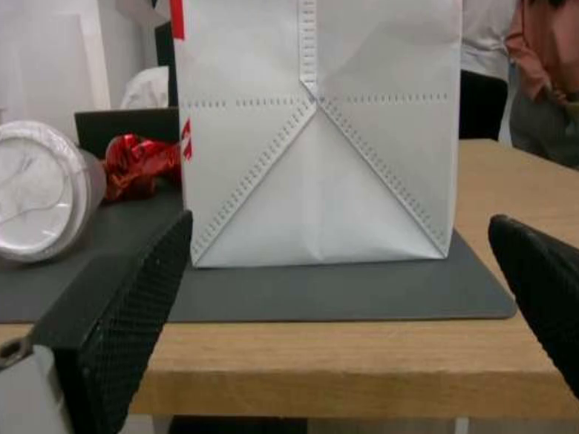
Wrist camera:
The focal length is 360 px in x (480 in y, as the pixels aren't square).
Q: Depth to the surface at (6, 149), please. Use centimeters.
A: 29.4 cm.
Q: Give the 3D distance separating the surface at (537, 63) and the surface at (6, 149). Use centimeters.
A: 184.9 cm.
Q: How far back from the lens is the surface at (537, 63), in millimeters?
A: 1508 mm.
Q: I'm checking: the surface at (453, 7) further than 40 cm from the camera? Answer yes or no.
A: No.
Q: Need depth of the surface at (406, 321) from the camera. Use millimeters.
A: 200 mm.
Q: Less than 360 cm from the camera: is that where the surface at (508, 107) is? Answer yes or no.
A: Yes.
